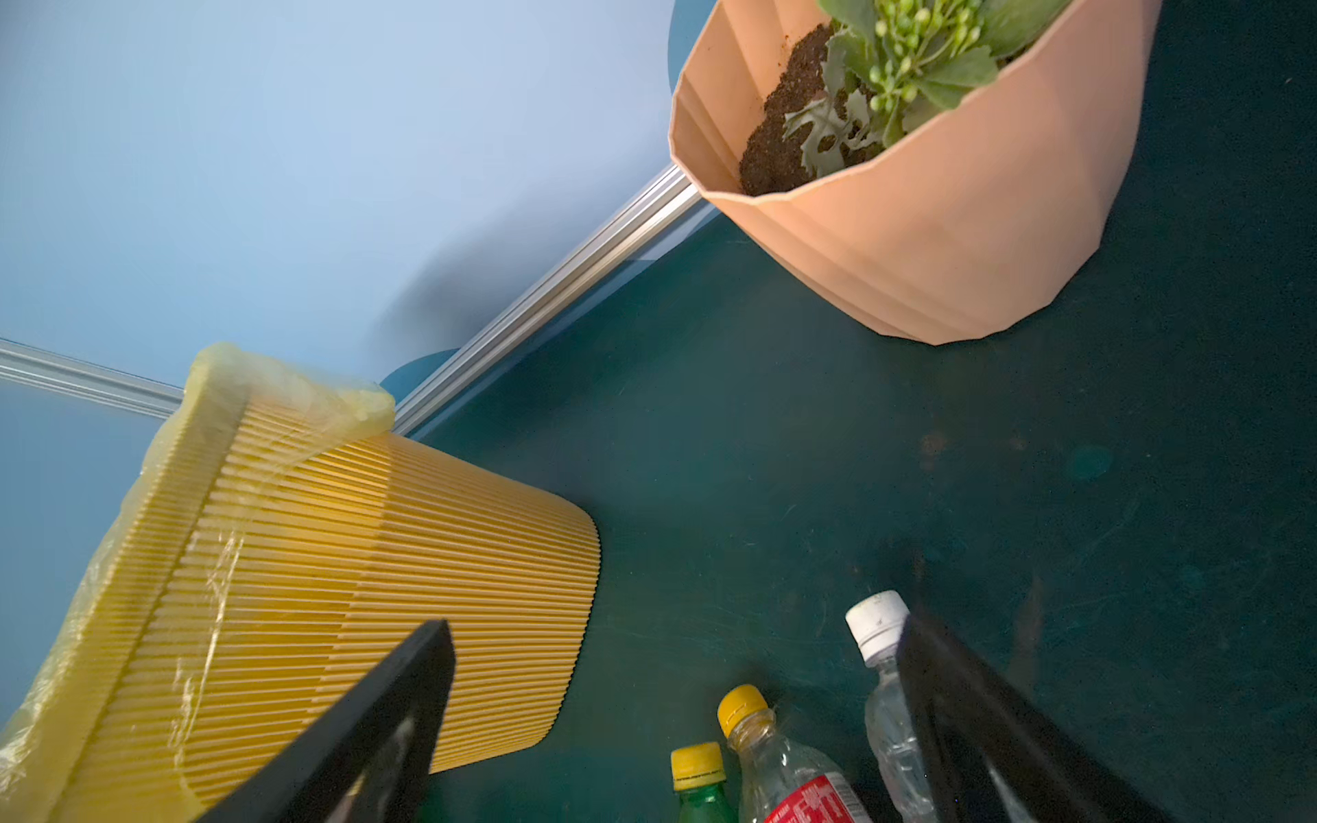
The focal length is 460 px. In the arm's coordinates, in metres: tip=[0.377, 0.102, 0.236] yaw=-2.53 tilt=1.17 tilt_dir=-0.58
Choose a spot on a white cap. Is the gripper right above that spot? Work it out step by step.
White cap: at (875, 618)
Where the gripper would land: (942, 664)
Error right in the picture ≈ -0.013 m
Error up in the picture ≈ 0.018 m
Picture right, in the arm's axes = (cos(yaw), sin(yaw)) = (cos(-2.53), sin(-2.53)) = (-0.819, -0.574)
Picture up, in the arm's axes = (-sin(yaw), cos(yaw)) = (0.574, -0.819)
Move = error right · picture right + error up · picture up = -0.013 · (-0.819, -0.574) + 0.018 · (0.574, -0.819) = (0.021, -0.007) m
Goal = tip + move = (0.377, 0.102) + (0.021, -0.007) = (0.398, 0.095) m
Distance to move = √(0.021² + (-0.007)²) = 0.022 m
Lined up (within 0.02 m)? 0.022 ≥ 0.02, so no
